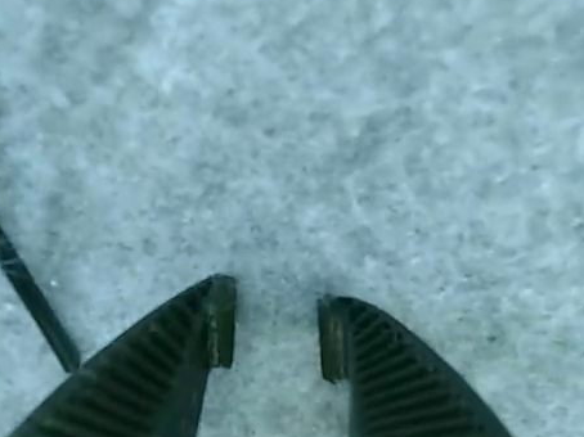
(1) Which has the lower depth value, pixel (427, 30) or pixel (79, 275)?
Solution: pixel (427, 30)
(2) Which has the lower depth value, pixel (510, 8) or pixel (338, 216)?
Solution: pixel (510, 8)
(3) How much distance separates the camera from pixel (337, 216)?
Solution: 13 centimeters
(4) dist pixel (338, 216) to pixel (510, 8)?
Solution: 6 centimeters
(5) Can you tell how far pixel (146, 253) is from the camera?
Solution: 14 centimeters
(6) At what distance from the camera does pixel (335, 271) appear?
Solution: 14 centimeters
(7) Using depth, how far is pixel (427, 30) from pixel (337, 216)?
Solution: 5 centimeters
